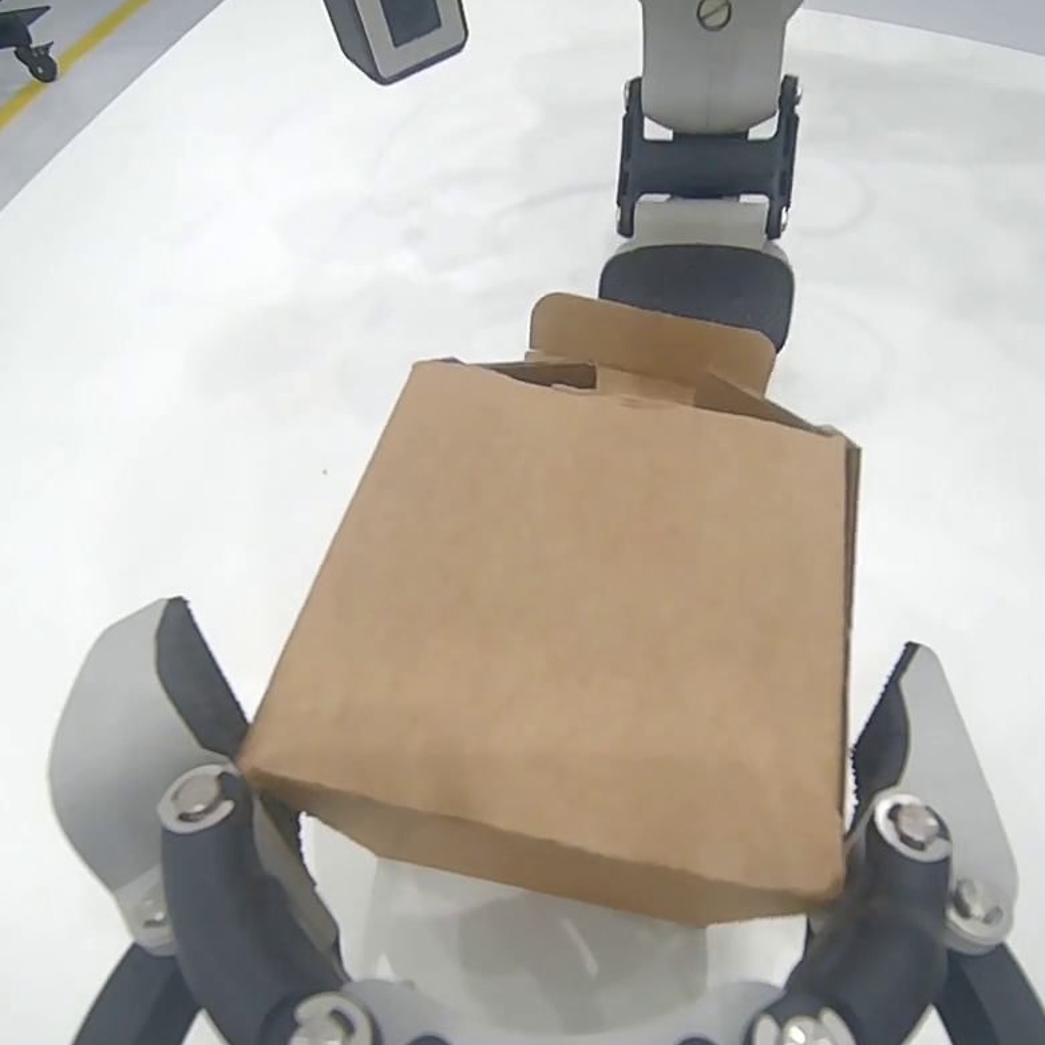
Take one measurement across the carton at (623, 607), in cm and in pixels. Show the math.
Real size: about 7.9 cm
Opposite edges: (333, 541), (848, 658)
Apparent size = sqrt((848 - 333)^2 + (658 - 541)^2) = 528 px
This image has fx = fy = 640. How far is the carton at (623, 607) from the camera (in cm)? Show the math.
Depth = focal length * real size / apparent size = 640 * 7.9 / 528 = 9.6 cm
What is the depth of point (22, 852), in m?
0.152
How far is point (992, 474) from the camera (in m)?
0.217
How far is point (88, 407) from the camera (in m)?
0.220
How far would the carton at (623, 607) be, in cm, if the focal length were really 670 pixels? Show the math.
Depth = focal length * real size / apparent size = 670 * 7.9 / 528 = 10.0 cm
